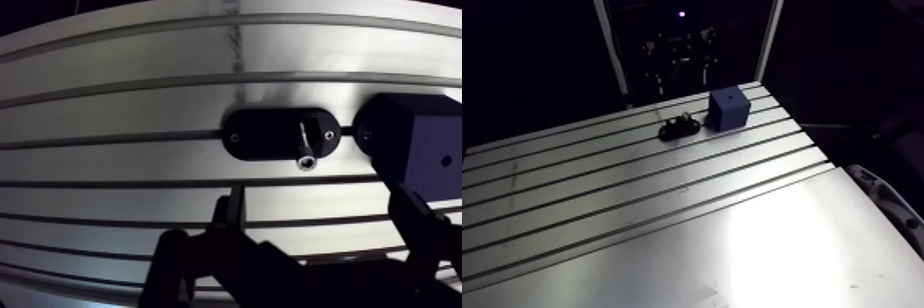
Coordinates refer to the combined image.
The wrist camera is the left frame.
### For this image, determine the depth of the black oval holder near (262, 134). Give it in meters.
0.26 m

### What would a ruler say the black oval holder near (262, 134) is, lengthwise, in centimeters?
10 cm

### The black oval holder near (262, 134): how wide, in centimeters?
5 cm

